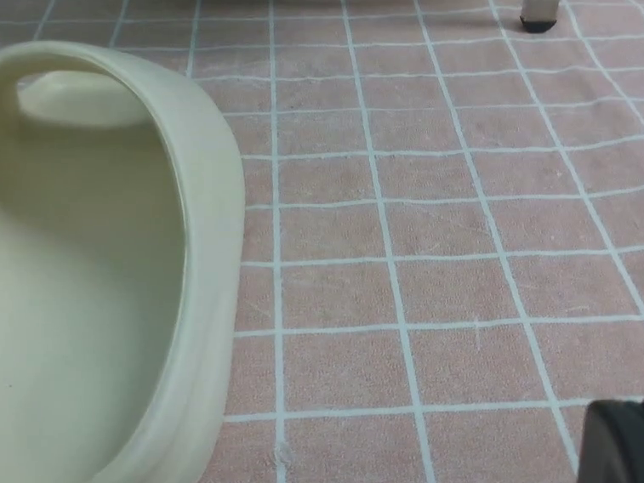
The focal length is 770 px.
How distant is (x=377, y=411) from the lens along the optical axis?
0.902 ft

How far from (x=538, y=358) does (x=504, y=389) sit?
0.02 metres

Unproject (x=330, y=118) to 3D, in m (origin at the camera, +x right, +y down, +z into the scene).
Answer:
(0.004, -0.065, 0.414)

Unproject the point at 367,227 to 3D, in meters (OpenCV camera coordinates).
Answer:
(0.020, -0.006, 0.348)

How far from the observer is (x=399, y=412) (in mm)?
274

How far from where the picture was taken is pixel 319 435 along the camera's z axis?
266 mm

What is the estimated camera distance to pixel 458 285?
323 millimetres

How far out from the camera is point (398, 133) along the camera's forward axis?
405 millimetres

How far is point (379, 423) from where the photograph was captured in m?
0.27

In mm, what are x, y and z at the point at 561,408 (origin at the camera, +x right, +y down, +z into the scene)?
(85, 60, 274)

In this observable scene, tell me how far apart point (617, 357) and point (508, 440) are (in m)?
0.06

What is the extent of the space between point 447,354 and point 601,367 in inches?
2.24

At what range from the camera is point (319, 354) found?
0.964 ft

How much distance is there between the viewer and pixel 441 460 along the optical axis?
0.26 m

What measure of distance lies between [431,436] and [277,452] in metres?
0.05

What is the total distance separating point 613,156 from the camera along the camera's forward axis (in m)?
0.40
